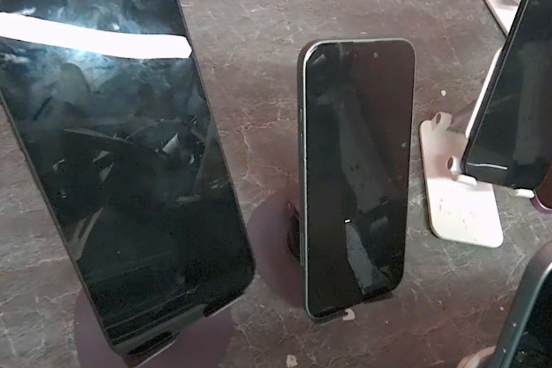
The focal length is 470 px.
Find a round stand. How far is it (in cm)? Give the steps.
Location: (268, 225)
Endpoints: (271, 195), (278, 296)
Apparent span = sqrt((278 - 271)^2 + (296 - 195)^2) = 101 px
Physical span ≈ 6.7 cm
Distance from the camera = focal length * physical span / apparent span = 470 * 6.7 / 101 = 31.2 cm
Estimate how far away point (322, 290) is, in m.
0.264
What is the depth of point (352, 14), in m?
0.480
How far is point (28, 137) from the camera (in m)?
0.167
